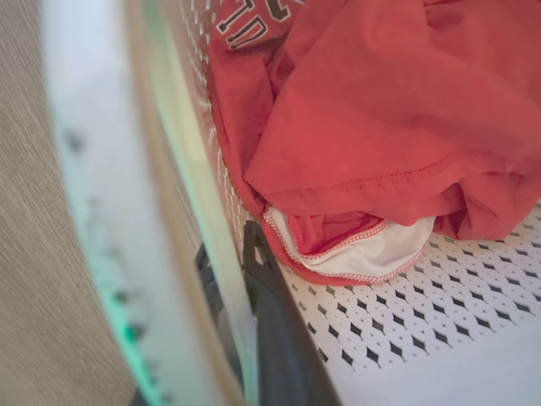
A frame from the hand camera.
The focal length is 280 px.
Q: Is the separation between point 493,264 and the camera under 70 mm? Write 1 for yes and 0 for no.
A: 0
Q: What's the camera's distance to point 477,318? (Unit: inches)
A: Around 6.1 in.
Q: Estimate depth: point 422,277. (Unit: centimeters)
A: Estimated at 17.5 cm.
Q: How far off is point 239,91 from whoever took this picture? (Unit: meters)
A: Looks like 0.138 m.
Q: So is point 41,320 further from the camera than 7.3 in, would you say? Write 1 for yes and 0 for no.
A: 1
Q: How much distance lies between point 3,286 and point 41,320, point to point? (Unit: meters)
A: Best guess: 0.059 m.
